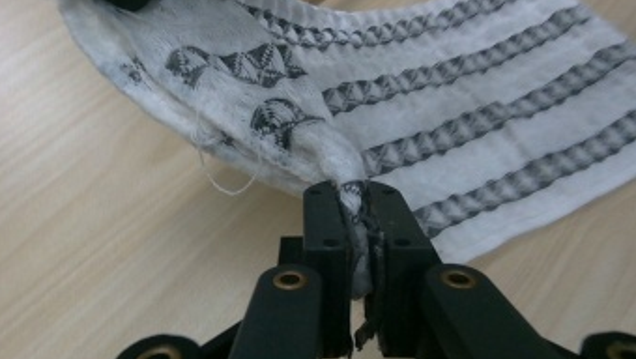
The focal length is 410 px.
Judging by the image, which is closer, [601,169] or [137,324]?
[137,324]

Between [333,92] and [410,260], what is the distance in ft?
0.417

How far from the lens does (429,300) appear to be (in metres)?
0.069

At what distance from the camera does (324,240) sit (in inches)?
3.17

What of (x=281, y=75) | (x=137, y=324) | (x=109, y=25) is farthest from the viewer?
(x=137, y=324)

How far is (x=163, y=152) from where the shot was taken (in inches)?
7.88

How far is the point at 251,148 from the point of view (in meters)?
0.112

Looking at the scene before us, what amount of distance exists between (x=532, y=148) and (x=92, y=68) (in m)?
0.239

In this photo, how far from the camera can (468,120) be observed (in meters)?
0.200

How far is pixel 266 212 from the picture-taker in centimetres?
18.1

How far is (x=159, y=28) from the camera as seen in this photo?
101 mm

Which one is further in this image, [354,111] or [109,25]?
[354,111]

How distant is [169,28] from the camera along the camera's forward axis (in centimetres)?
10.4

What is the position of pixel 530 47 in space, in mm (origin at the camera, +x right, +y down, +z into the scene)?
(118, -73, 227)

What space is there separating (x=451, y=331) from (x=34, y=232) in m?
0.190

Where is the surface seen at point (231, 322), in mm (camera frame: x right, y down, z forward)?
(-34, 56, 157)

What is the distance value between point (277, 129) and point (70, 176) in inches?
5.26

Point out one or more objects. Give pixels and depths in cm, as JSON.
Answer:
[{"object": "cloth", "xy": [442, 101], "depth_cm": 20.5}]
